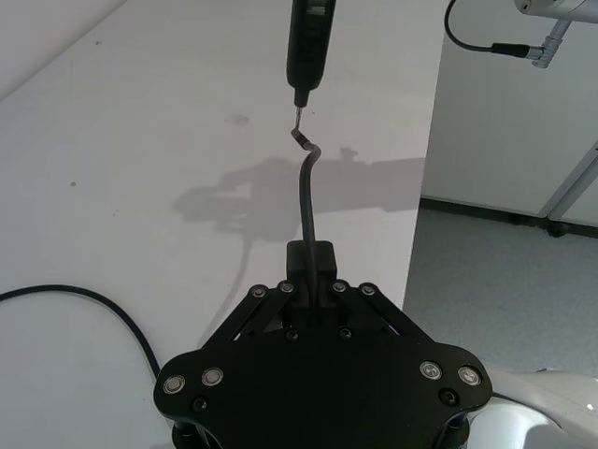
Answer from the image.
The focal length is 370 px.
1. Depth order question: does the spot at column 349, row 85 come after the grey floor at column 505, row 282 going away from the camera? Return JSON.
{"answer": false}
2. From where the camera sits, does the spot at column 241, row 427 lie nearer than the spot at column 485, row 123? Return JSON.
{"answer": true}
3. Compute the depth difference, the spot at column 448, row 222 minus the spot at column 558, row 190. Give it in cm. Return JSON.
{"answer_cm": 18.6}
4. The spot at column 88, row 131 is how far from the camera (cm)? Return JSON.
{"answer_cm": 40.3}
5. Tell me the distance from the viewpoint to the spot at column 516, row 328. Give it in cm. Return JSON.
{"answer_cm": 107.8}
